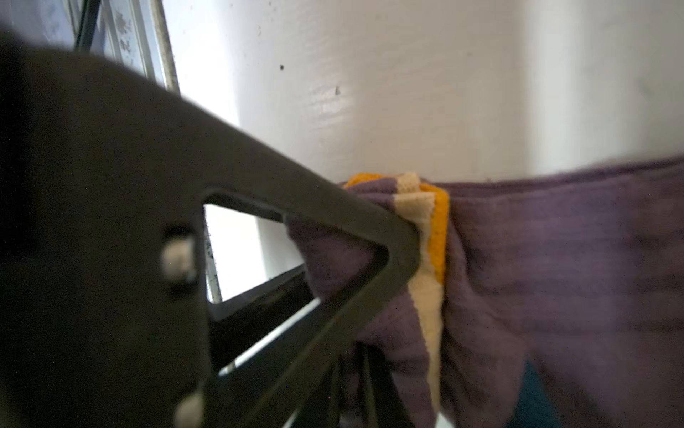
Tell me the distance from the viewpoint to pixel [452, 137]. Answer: Maybe 83 mm.
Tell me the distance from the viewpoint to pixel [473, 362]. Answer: Maybe 80 mm.
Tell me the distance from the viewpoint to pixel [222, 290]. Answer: Maybe 152 mm.
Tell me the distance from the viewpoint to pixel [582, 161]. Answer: Maybe 70 mm.
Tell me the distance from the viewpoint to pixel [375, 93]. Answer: Maybe 91 mm.
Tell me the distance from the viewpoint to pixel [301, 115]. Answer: Maybe 106 mm.
